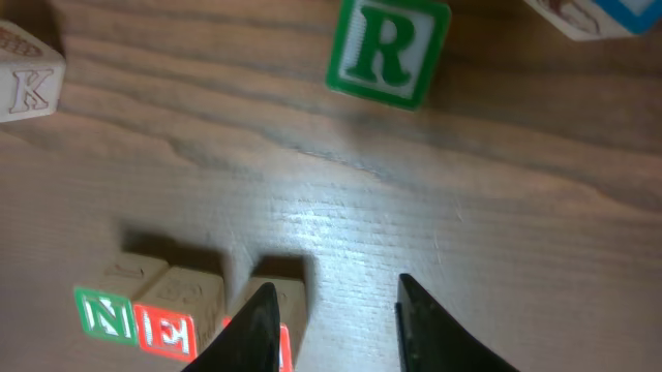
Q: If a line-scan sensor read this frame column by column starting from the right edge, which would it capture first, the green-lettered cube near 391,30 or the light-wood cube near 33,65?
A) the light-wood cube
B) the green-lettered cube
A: B
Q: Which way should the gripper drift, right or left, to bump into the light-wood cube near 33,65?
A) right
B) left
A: B
